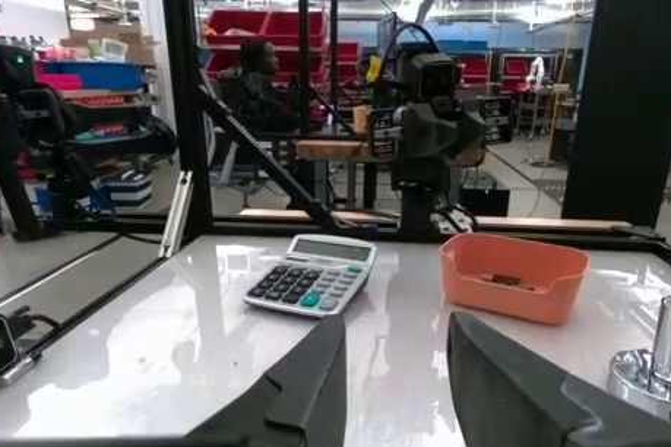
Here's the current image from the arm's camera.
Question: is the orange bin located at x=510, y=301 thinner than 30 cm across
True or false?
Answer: true

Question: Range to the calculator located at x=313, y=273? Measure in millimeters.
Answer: About 583 mm.

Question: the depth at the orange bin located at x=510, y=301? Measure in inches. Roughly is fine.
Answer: Close to 20 in.

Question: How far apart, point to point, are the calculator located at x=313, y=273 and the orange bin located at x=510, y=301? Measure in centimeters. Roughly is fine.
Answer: Somewhere around 23 cm.

